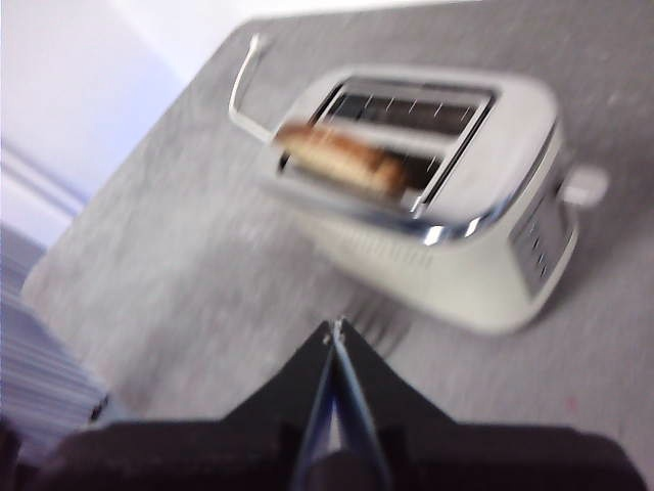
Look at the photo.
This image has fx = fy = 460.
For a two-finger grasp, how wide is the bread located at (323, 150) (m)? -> 0.033 m
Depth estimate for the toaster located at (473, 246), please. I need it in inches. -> 11.7 in
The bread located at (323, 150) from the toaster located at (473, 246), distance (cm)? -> 13.8 cm
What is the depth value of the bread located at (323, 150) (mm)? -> 360 mm
